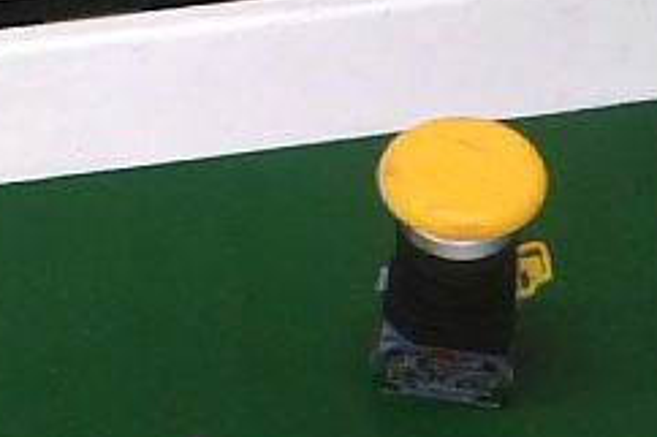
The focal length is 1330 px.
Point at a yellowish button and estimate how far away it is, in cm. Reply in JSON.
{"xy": [462, 180], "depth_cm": 31.6}
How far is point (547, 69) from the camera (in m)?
0.537
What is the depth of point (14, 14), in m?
0.598
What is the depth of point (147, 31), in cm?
57.6
